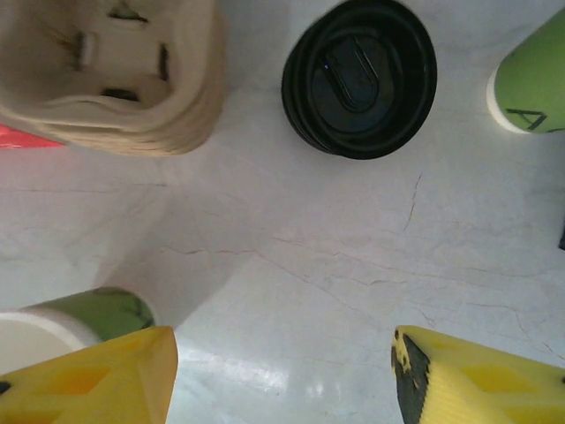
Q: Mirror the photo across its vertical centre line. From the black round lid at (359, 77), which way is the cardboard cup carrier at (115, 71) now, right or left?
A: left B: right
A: B
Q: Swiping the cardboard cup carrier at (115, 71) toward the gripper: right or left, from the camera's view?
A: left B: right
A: B
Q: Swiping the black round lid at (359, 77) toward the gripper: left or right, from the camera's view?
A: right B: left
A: B
